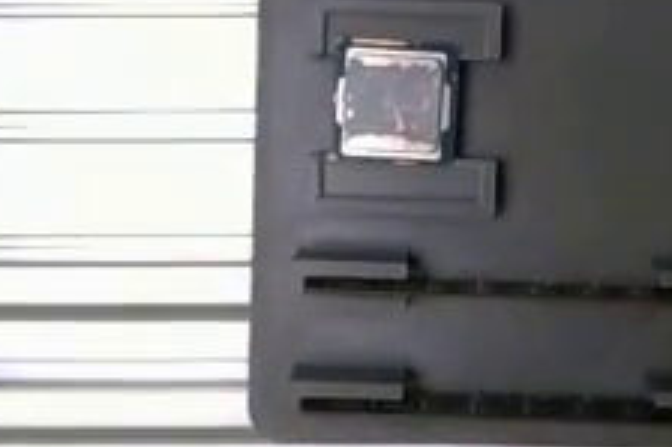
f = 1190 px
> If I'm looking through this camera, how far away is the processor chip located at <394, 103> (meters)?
0.355 meters.
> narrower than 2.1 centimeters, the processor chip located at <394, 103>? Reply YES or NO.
NO.
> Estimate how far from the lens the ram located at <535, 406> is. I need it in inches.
14.5 inches.
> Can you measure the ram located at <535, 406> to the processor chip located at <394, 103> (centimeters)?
10.4 centimeters.
